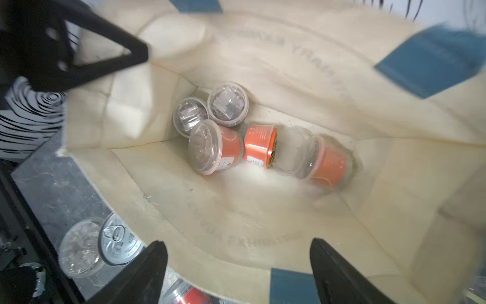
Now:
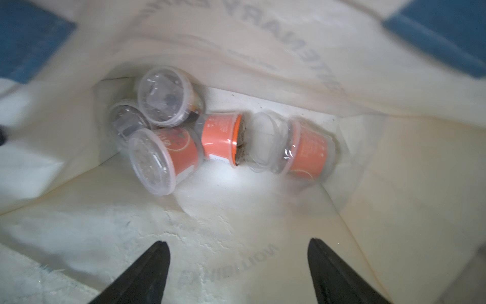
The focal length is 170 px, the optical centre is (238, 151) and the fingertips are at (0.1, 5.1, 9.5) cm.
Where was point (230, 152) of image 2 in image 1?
[266, 155]
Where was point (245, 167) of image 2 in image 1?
[274, 171]
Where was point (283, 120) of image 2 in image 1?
[311, 135]
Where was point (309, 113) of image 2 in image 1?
[332, 133]
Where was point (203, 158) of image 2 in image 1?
[241, 158]
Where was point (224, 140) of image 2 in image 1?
[262, 145]
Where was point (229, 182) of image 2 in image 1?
[259, 181]
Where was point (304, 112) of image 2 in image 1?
[328, 132]
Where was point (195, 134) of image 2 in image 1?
[240, 136]
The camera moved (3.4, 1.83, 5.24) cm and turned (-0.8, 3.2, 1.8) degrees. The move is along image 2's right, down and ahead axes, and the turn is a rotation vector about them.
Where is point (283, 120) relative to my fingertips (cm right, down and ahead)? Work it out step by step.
Match in image 1: (311, 135)
Lens distortion: small, but non-square pixels can throw off triangulation
Depth by eye ≈ 25.1 cm
Right of the camera ≈ 6.7 cm
Down from the camera ≈ -4.2 cm
Offset = (right, down, depth) − fingertips = (6.7, -4.2, 25.1) − (0.1, 5.1, 9.5) = (6.6, -9.3, 15.6) cm
Is that point where the fingertips would close? no
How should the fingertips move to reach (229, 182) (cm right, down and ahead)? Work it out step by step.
Match in image 1: (259, 181)
Lens distortion: small
With the camera's turn undone = (259, 181) rotated by (0.8, -3.2, -1.8) degrees = (250, 178)
Shift in x = 250 − 229 = 21 px
Pixels from centre = 250 − 238 = 12 px
Depth = (focal length × move right − pixels from centre × move ahead) / shift = (170 × 3.4 − 12 × 5.24) / 21 = (578 − 62.88) / 21 = 515.12 / 21 = 24.5 cm
Right of the camera ≈ -1.3 cm
Down from the camera ≈ 4.1 cm
Offset = (right, down, depth) − fingertips = (-1.3, 4.1, 24.5) − (0.1, 5.1, 9.5) = (-1.4, -1.0, 15.0) cm
Is that point where the fingertips would close? no
